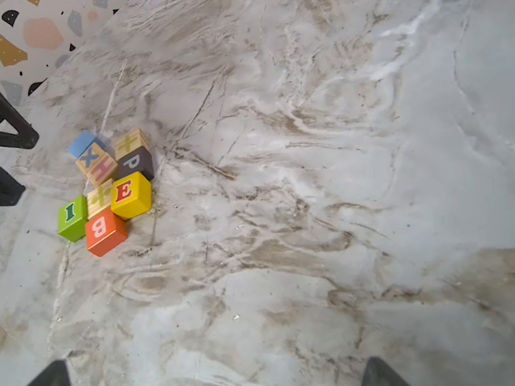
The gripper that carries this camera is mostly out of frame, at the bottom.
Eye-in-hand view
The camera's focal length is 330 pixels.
distance from fingertips to the plain-wood cube at (101, 197):
23.6cm
the wood block at (71, 217) left-right relation to gripper:
left
forward gap from fingertips along the tool axis to the wood block at (71, 217):
19.1cm
